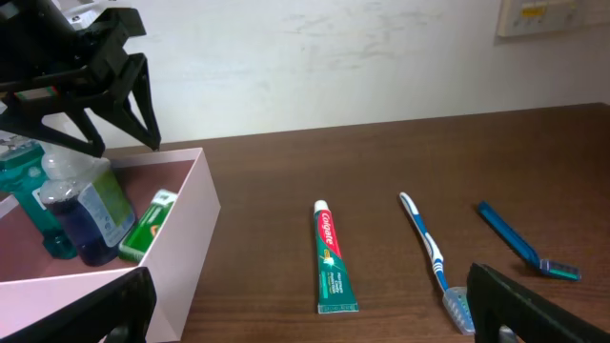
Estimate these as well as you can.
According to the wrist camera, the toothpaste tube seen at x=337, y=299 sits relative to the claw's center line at 145 mm down.
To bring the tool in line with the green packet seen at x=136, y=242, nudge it left.
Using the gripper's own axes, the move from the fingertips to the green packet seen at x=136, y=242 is 169 mm left, 125 mm down and 181 mm forward.
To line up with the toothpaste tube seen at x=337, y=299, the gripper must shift right.
